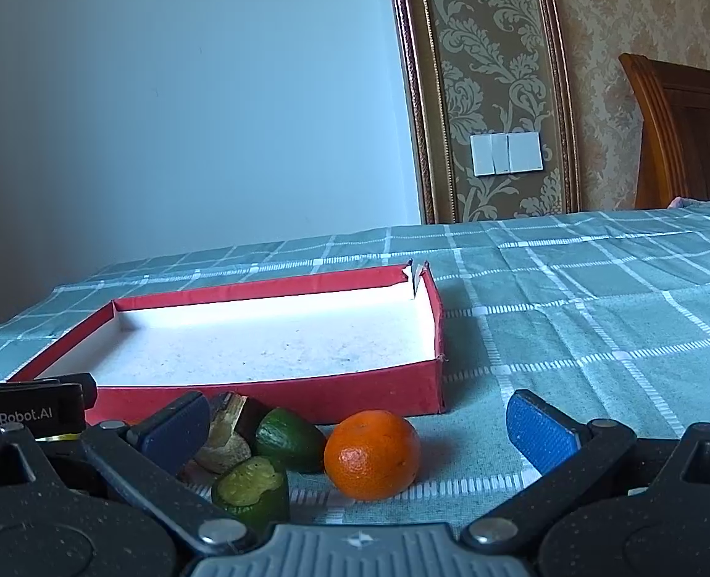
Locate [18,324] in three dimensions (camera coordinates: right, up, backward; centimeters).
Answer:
(-47.5, -5.3, -52.6)

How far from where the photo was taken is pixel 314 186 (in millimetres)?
973

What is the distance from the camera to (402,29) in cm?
84.0

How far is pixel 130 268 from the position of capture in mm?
752

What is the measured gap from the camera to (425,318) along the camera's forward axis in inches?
14.57

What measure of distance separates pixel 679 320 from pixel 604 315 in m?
0.07

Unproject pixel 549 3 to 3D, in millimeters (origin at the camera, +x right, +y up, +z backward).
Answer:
(459, 673, -872)

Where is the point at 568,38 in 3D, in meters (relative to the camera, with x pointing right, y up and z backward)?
(0.541, 0.633, -0.959)

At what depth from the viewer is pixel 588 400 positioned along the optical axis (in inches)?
9.33

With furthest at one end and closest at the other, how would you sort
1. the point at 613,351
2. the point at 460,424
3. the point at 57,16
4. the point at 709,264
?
the point at 57,16 > the point at 709,264 > the point at 613,351 > the point at 460,424

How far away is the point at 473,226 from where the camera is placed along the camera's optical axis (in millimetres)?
712

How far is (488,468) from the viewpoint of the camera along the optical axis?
0.20 m

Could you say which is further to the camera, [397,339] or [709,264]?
[709,264]

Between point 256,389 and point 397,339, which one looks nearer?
point 256,389

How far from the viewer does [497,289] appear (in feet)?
1.42

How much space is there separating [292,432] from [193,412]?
0.356ft

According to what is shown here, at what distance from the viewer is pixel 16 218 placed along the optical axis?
2.886 ft

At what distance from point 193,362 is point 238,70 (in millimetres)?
753

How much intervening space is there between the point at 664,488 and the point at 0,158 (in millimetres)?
1237

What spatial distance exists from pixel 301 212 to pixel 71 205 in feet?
1.76

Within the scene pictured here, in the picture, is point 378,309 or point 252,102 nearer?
point 378,309

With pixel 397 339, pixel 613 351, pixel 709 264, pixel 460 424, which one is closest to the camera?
pixel 460 424

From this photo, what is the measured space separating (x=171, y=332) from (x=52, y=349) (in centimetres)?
12.0
